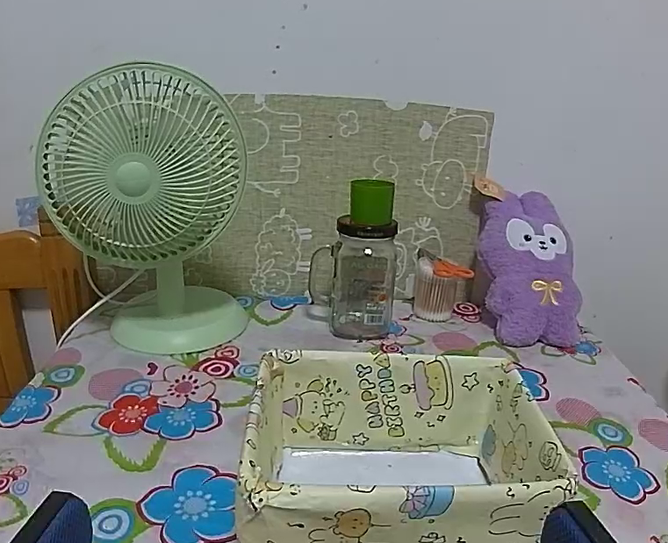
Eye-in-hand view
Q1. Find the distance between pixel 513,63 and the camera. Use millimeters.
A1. Around 685 mm

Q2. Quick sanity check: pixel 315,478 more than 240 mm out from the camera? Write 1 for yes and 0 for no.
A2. 1

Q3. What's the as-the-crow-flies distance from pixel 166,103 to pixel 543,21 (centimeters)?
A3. Around 52.8 cm

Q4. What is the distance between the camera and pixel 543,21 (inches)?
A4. Around 26.2 in

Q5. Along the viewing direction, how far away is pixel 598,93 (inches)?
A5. Around 27.6 in

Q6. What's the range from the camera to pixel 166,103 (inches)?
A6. Around 18.4 in

